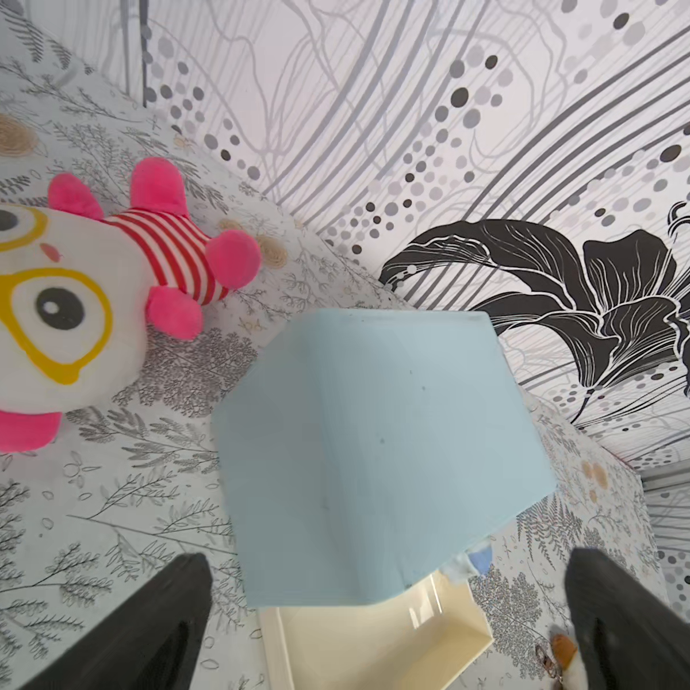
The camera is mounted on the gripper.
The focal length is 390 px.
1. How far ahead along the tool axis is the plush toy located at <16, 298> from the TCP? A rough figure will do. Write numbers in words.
twelve centimetres
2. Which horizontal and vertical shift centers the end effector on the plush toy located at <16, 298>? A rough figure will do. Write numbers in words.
nineteen centimetres to the left and two centimetres up
